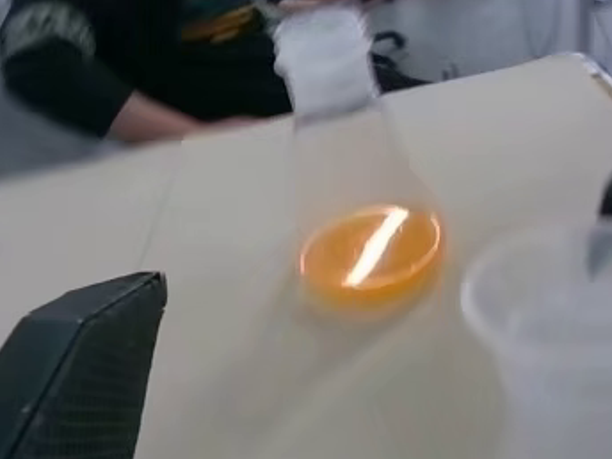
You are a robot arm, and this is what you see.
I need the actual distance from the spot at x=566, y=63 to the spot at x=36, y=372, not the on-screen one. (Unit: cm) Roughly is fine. They're about 71 centimeters apart.
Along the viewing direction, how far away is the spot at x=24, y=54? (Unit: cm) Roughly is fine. Estimated at 94 centimeters.
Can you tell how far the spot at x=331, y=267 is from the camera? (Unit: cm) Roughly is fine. Somewhere near 47 centimeters.
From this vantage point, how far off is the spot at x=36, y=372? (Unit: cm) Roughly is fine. 7 centimeters from the camera.
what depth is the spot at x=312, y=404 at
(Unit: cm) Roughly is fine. About 38 centimeters.
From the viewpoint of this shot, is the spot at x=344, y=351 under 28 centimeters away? no
